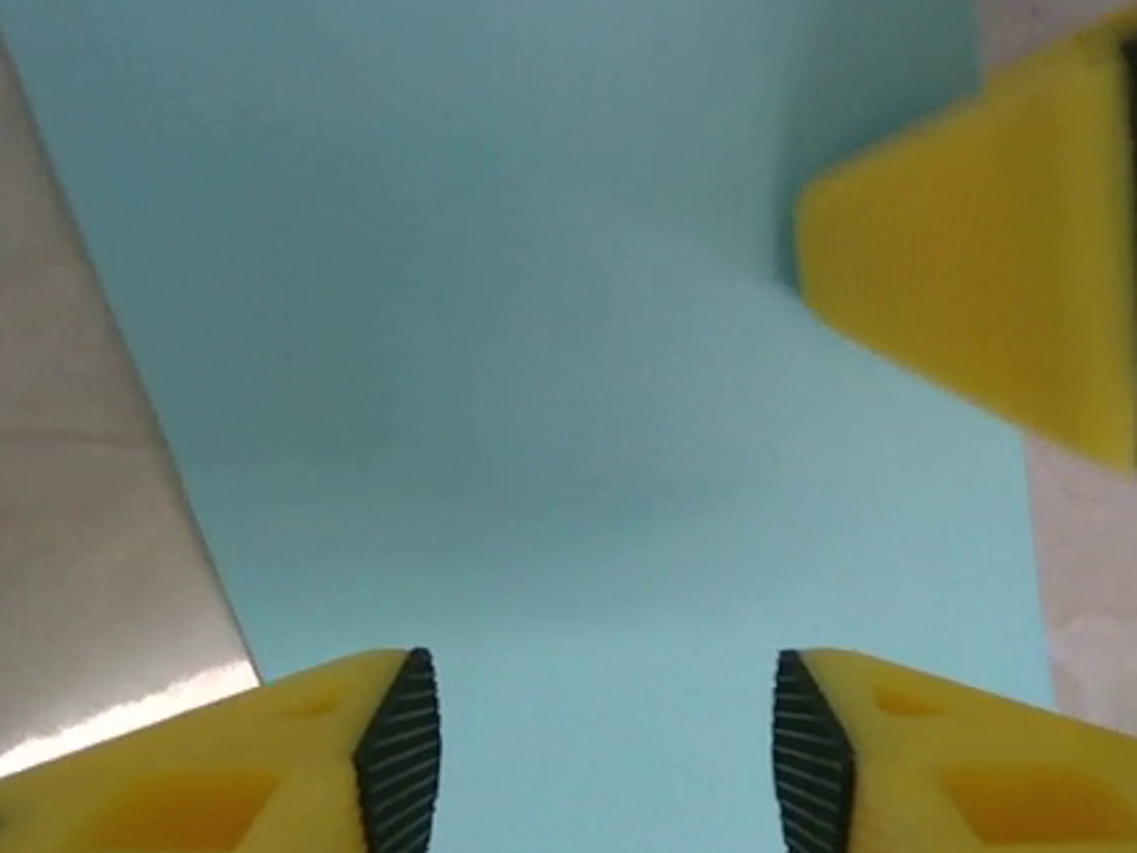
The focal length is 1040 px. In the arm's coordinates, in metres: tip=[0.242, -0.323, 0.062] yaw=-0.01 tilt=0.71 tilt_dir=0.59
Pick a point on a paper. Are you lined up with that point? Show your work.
Paper: pixel (506, 72)
Going straight down, the gripper lands at: (396, 573)
Gap right in the picture ~ 0.015 m
Gap up in the picture ~ 0.063 m
Picture right, in the arm's axes = (cos(yaw), sin(yaw)) = (cos(-0.01), sin(-0.01)) = (1.000, -0.010)
Picture up, in the arm's axes = (-sin(yaw), cos(yaw)) = (0.010, 1.000)
Move = gap right * picture right + gap up * picture up = 0.015 * (1.000, -0.010) + 0.063 * (0.010, 1.000) = (0.016, 0.063) m
Goal = tip + move = (0.242, -0.323) + (0.016, 0.063) = (0.258, -0.260) m
Length of the move = sqrt(0.016**2 + 0.063**2) = 0.065 m
Lined up (within 0.02 m)? 0.065 >= 0.02, so no
